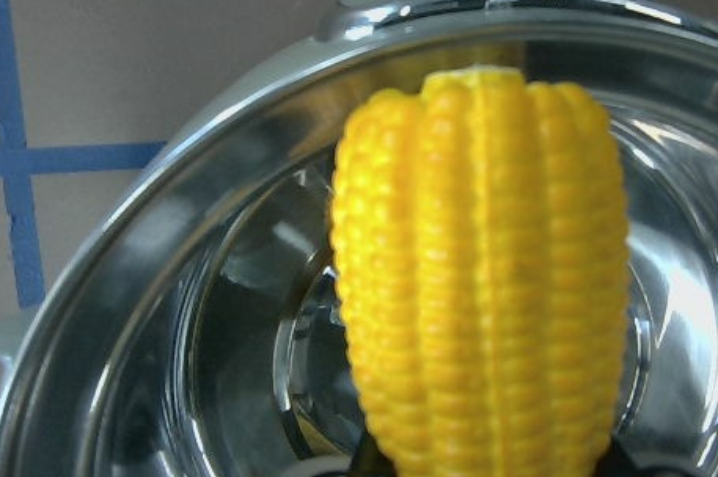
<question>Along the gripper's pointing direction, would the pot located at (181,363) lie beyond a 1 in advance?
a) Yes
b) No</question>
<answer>a</answer>
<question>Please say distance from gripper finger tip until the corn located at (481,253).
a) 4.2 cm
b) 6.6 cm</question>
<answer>b</answer>
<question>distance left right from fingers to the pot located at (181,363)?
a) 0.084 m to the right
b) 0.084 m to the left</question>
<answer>b</answer>
